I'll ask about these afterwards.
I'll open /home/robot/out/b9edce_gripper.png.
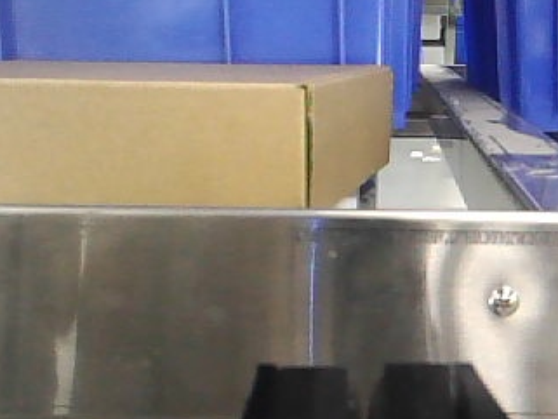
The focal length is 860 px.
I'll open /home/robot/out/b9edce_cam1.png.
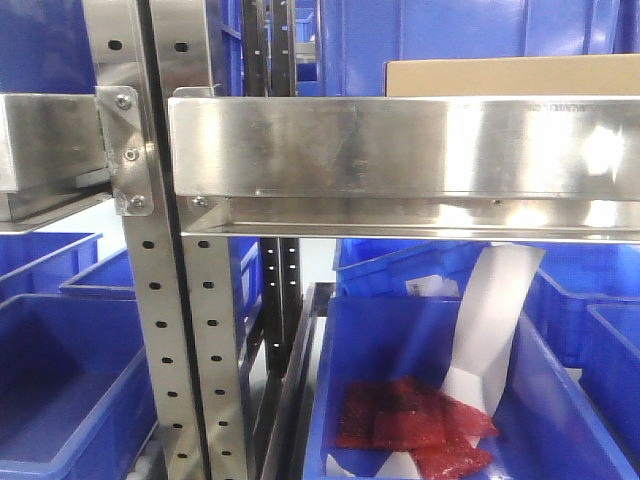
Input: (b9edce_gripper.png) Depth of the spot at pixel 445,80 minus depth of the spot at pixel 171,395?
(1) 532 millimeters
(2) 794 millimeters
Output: (1)
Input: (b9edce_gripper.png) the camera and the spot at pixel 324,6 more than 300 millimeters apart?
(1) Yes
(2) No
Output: (1)
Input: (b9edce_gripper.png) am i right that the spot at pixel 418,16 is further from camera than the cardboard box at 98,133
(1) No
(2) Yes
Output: (2)
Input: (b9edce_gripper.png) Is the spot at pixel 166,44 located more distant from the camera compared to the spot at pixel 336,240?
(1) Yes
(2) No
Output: (1)
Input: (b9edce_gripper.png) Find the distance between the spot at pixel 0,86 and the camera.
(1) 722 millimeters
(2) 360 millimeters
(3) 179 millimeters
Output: (2)
